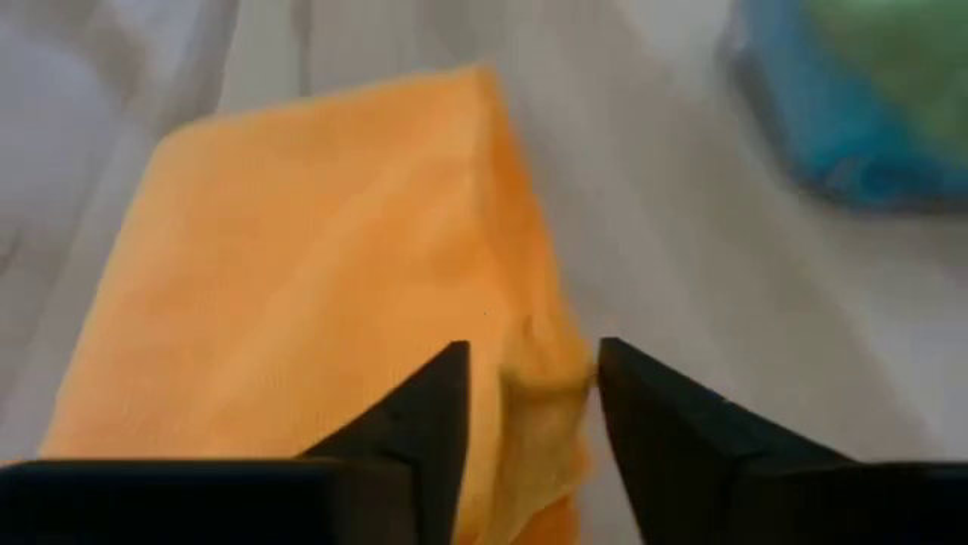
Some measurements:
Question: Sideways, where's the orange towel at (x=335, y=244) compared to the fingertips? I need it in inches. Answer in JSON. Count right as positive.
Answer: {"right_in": -2.5}

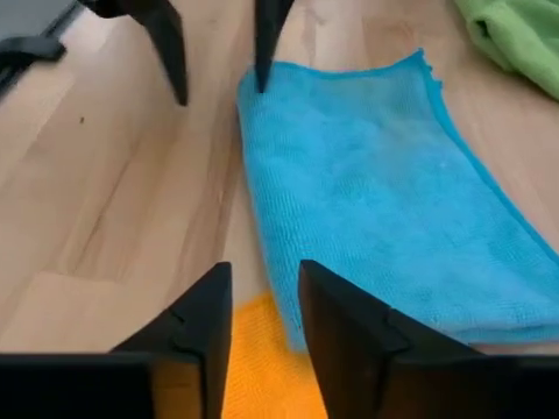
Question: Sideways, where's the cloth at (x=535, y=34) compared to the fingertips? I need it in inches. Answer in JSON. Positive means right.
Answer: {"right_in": 9.8}

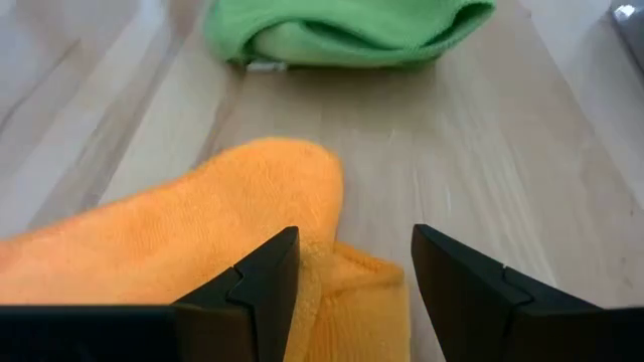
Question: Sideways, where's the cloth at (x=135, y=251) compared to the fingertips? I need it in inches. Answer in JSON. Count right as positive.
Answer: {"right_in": -3.3}

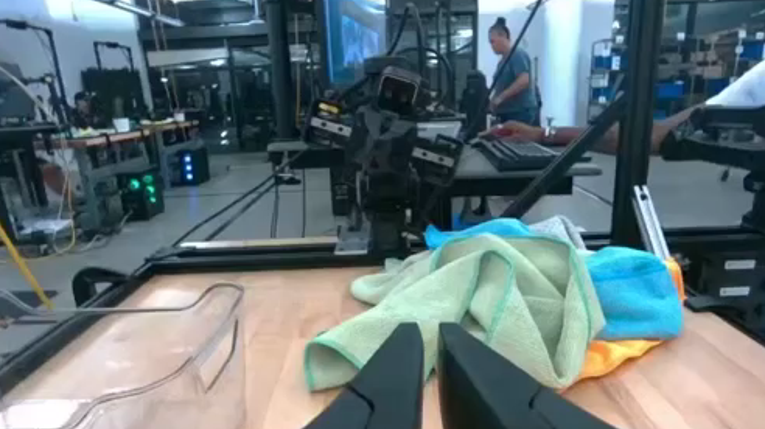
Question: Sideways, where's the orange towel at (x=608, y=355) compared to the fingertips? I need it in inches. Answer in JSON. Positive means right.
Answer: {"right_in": 7.8}

